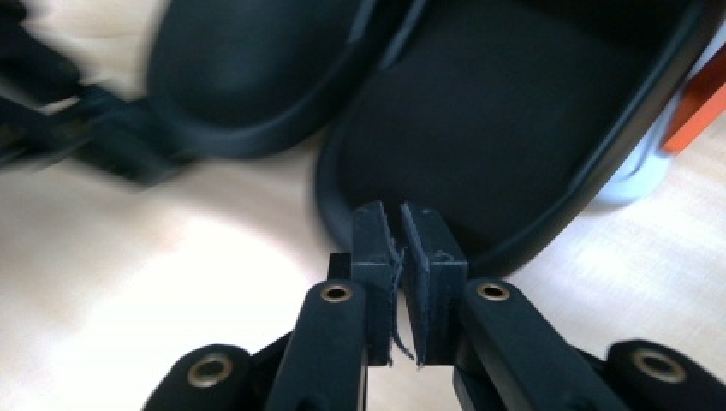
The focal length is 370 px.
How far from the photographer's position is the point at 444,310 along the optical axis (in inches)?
2.85

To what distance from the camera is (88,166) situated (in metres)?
0.143

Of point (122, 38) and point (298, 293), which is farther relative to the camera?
point (122, 38)

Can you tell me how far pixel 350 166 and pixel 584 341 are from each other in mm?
110

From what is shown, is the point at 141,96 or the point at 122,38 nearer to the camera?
the point at 141,96

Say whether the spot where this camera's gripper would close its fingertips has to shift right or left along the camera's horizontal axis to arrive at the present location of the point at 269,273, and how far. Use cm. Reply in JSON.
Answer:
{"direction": "left", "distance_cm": 4.7}

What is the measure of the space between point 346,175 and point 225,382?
0.282ft

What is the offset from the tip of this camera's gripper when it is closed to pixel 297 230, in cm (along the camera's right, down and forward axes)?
(-3.6, 0.4, 4.5)

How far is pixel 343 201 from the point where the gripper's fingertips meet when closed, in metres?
0.019

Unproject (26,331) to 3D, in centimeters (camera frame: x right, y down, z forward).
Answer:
(-13.7, 5.1, 15.1)

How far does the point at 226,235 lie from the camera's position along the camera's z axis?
0.159m

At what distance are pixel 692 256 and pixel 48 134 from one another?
244 mm

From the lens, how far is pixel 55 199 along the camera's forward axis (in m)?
0.168

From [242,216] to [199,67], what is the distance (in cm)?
6.6

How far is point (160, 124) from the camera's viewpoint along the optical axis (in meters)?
0.153

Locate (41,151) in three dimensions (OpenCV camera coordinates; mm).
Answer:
(-111, -19, 128)

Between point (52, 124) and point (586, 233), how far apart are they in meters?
0.205

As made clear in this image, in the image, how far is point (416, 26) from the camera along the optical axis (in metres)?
0.163

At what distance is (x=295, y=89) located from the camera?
14.7cm

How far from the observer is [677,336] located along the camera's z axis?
0.457 feet

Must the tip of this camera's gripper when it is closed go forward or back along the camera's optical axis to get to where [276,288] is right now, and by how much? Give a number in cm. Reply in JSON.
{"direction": "forward", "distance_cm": 3.8}

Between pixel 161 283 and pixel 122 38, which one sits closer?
pixel 161 283

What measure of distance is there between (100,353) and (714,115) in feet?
0.819

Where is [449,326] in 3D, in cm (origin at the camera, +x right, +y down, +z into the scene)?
(1.7, 2.4, 7.3)

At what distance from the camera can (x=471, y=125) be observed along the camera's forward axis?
120mm
